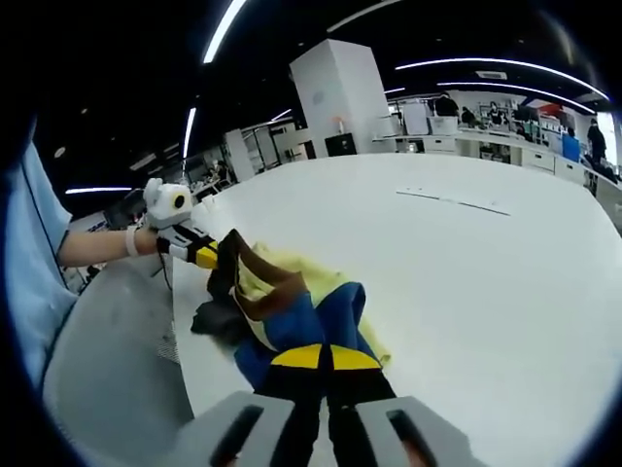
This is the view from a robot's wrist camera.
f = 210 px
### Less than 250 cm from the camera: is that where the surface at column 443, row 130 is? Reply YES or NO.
YES

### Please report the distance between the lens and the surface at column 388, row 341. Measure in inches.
6.9 in

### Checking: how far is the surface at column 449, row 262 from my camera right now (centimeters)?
23.8 cm

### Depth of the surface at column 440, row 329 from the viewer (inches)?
6.6 in

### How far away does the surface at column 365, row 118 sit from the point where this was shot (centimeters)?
243.4 cm

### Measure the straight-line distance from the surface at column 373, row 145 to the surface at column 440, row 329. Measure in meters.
2.980 m

